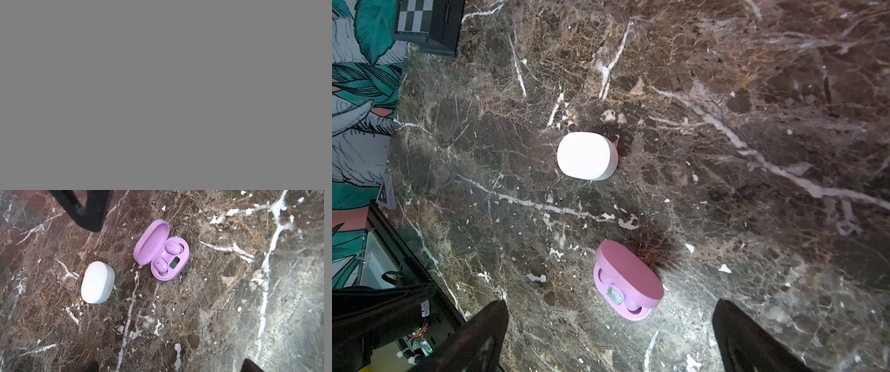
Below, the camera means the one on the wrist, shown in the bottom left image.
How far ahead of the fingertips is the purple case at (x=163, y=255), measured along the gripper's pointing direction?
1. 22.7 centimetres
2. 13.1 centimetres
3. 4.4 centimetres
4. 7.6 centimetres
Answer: 2
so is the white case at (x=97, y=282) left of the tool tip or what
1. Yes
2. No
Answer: 1
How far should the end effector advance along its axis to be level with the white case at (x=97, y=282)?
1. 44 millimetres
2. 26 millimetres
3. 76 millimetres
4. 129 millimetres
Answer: 4
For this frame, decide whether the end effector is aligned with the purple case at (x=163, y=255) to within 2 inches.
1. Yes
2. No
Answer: 1
